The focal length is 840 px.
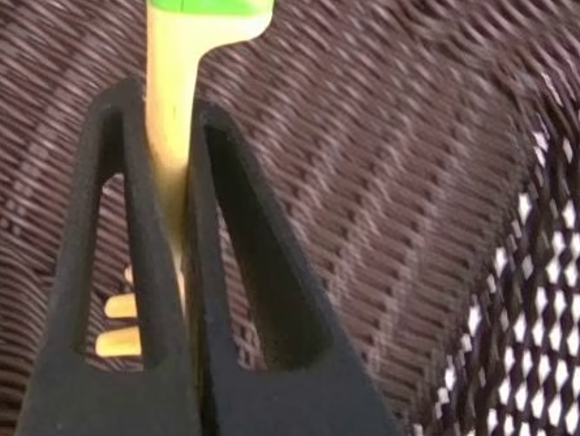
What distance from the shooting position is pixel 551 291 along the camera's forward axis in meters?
0.300

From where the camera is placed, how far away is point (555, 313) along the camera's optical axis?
0.296 metres

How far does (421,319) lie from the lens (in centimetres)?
30.5

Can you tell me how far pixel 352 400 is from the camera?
84 mm

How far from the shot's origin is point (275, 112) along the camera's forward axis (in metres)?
0.272

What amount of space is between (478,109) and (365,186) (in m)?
0.053

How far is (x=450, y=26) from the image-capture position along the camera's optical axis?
0.956 ft

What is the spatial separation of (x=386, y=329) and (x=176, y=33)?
0.664 feet

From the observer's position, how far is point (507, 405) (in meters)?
0.293

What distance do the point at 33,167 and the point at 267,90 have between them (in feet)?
0.264

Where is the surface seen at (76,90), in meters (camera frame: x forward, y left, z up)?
(0.236, 0.062, 0.037)

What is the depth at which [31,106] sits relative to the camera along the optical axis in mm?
230

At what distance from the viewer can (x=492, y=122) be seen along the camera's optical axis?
315 millimetres

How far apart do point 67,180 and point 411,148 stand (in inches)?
4.78

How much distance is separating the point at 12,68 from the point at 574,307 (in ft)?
0.623

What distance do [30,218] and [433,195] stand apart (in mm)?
140

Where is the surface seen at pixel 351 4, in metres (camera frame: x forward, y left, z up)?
(0.285, -0.019, 0.070)

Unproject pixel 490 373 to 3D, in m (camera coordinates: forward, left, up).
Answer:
(0.301, -0.062, -0.050)
